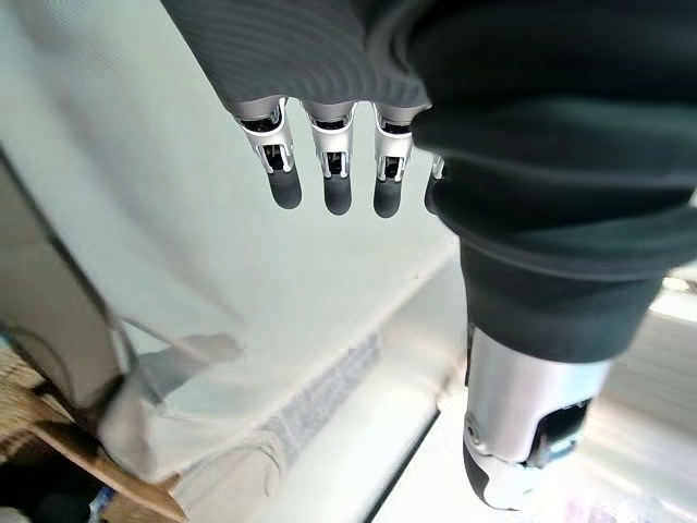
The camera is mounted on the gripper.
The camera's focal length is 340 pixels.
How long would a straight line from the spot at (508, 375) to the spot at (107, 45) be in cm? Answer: 29.8
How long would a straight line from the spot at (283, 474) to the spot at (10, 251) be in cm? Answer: 108.4
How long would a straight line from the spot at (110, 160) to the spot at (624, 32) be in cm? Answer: 31.9
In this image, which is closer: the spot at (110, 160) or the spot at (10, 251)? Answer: spot at (110, 160)
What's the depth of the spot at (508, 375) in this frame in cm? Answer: 6.7
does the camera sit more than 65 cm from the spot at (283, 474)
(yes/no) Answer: Yes.
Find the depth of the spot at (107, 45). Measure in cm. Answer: 21.8
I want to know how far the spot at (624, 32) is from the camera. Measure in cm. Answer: 3.8
